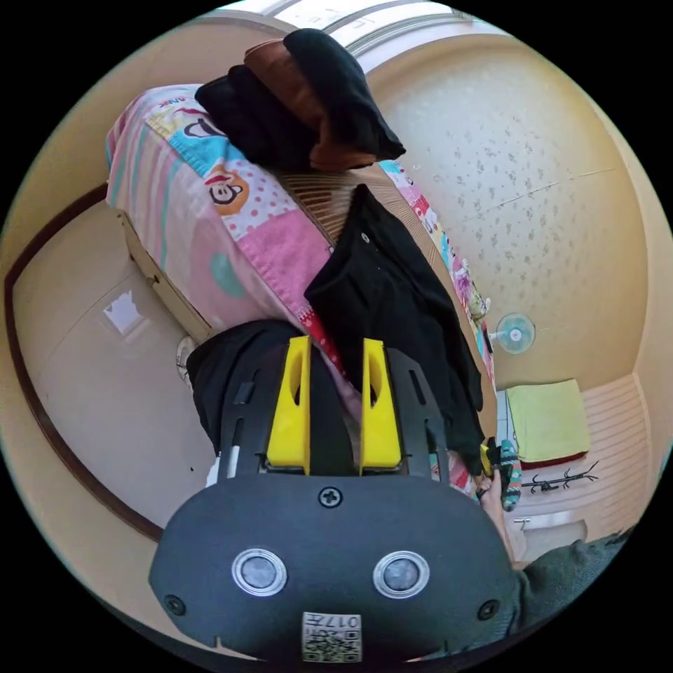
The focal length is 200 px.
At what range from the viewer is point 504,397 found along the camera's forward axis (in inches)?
71.81

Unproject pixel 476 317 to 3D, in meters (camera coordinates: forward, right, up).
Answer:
(1.195, 0.963, 0.181)

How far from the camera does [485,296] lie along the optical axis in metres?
1.480

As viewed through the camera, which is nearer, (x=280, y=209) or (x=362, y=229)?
(x=280, y=209)

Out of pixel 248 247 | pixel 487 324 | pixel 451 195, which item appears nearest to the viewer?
pixel 248 247

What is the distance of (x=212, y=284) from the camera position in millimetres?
251

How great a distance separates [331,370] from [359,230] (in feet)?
0.852

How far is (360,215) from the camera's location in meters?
0.350

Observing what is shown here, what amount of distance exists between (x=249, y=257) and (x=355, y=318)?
14.2cm

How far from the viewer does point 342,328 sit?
24.0cm

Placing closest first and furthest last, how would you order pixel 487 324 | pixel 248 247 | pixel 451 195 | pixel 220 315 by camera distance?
1. pixel 248 247
2. pixel 220 315
3. pixel 451 195
4. pixel 487 324

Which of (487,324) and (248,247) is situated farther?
(487,324)

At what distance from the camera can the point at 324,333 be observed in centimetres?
24.3

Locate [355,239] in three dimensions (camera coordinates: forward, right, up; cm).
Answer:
(31.0, 2.7, 17.7)

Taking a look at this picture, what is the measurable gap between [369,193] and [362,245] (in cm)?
21.5

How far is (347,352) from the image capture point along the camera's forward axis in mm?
251

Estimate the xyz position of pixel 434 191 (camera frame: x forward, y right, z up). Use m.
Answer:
(1.148, 0.727, 1.170)

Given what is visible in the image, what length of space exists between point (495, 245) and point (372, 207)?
1494 millimetres

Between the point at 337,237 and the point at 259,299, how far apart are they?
16.2 centimetres

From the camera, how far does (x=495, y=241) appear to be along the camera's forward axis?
3.778ft

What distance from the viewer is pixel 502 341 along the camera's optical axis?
4.581 ft

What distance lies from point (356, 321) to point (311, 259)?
97 millimetres

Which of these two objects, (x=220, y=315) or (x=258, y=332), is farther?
(x=220, y=315)
